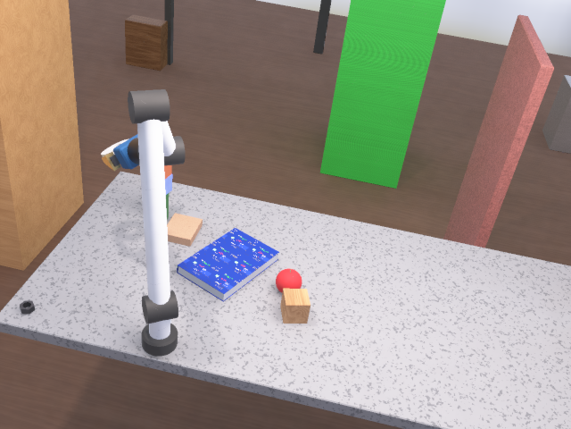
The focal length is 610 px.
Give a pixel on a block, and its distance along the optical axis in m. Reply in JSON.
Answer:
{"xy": [294, 306], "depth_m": 1.299}

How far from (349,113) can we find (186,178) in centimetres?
83.1

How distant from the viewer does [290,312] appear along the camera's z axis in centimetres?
130.8

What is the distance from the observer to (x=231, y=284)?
4.499ft

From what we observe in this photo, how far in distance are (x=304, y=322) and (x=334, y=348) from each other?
8.9 centimetres

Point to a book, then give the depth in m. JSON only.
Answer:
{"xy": [227, 264], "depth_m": 1.428}

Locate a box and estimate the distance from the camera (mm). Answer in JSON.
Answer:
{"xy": [183, 229], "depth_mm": 1520}

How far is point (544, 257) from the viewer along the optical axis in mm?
2741

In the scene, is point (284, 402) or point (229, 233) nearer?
point (229, 233)

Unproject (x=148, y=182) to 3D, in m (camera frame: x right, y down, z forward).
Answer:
(-0.236, -0.055, 1.056)

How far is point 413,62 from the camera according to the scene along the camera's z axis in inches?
107.04

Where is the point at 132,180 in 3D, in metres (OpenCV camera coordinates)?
(-0.428, -0.094, 1.711)

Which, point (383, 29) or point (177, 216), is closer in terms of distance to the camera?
point (177, 216)

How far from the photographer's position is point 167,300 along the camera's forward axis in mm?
1157

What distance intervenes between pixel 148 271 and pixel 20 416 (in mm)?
944

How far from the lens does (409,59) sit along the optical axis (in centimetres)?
271.6

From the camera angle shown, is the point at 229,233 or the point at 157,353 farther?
the point at 229,233

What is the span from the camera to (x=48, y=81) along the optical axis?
2.151 meters

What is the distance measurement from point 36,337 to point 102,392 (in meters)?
0.698

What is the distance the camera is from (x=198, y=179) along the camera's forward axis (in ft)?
9.607
